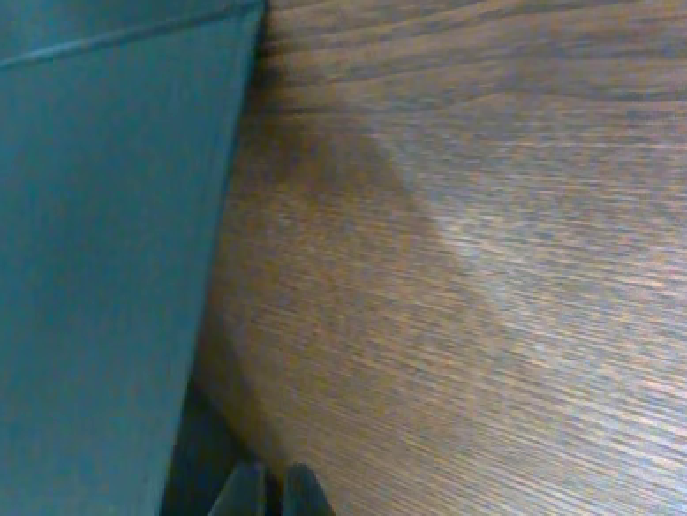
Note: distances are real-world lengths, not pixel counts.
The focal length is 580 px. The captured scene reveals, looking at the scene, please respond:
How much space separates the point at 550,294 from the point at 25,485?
16.3 cm

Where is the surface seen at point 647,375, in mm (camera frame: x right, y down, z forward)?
(57, 22, 114)

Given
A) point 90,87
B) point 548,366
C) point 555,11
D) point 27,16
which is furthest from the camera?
point 27,16

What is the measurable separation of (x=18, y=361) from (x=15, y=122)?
0.096m

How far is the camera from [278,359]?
180 mm

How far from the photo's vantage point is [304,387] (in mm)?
177

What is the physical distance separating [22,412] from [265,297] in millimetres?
91

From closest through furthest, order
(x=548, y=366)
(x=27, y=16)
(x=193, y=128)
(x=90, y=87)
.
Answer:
1. (x=548, y=366)
2. (x=193, y=128)
3. (x=90, y=87)
4. (x=27, y=16)

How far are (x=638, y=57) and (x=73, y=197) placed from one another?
15.7cm

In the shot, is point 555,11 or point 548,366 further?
point 548,366

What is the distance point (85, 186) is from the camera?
175mm

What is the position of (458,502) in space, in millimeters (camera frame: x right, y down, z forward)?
(30, 64, 152)

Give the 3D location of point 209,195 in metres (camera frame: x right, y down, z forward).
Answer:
(-0.034, -0.016, 0.141)

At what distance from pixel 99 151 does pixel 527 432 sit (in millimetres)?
145

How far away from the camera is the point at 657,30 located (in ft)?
0.321

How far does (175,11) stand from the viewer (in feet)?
0.528

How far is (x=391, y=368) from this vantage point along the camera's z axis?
0.499ft

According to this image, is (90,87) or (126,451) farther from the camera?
(90,87)

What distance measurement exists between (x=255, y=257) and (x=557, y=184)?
0.090 meters

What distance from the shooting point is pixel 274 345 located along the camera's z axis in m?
0.179

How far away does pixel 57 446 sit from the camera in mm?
161

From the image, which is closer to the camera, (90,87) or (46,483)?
(46,483)

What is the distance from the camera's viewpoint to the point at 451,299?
13.5 centimetres
